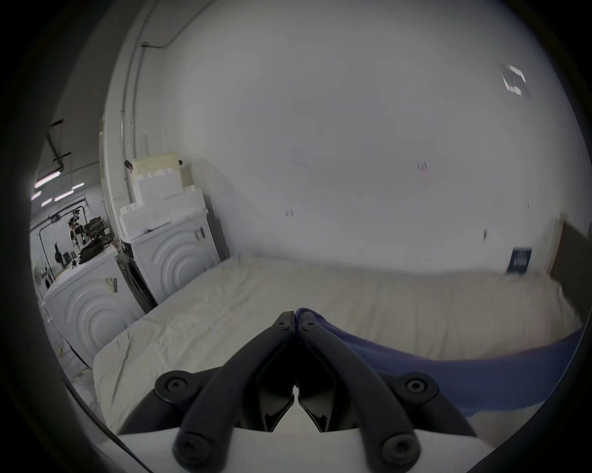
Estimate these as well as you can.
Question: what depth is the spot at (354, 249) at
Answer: 81.0 cm

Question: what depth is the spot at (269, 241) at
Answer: 105.8 cm

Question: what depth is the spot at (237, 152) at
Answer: 92.7 cm

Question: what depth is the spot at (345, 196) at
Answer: 73.9 cm

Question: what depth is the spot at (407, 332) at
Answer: 39.4 cm

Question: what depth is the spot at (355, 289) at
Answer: 64.0 cm

